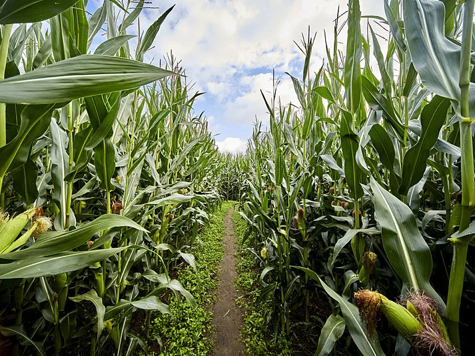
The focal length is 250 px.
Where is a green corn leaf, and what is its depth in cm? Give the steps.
Position in the image: (404, 243)
Opposite edges: (372, 178), (443, 313)
Size in the image = √((443 − 372)² + (313 − 178)²) = 153 px
Physical size ≈ 38.0 cm
Distance from the camera = focal length × physical size ÷ size in the image = 250 × 38.0 ÷ 153 = 62.1 cm
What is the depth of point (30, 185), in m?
0.740
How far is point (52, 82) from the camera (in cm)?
50.3
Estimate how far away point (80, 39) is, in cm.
72.7
